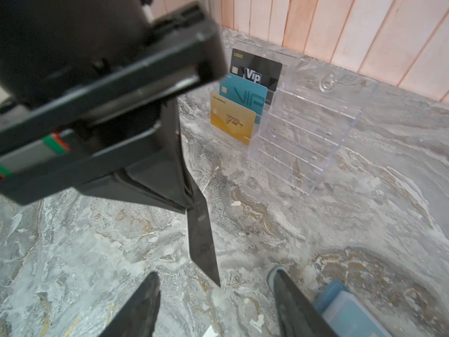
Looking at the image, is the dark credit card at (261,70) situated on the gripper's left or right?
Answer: right
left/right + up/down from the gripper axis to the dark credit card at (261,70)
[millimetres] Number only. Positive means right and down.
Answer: 68, -82
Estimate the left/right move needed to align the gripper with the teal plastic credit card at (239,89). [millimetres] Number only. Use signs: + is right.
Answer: 40
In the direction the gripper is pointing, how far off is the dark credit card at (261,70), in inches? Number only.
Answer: 9.6
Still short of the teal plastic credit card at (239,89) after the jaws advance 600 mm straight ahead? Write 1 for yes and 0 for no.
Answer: 0
